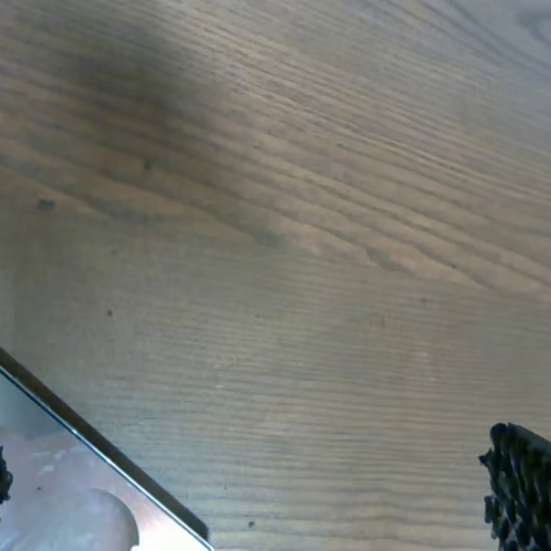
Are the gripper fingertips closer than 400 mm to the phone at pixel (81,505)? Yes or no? yes
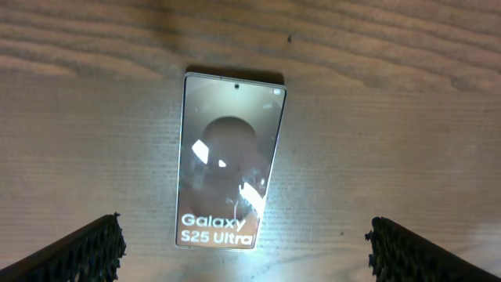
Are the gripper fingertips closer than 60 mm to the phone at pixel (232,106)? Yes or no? no
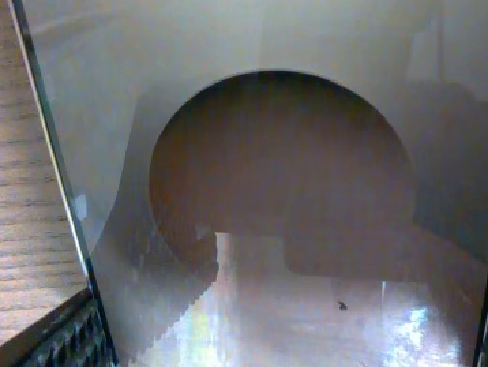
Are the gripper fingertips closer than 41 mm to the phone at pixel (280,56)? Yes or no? no
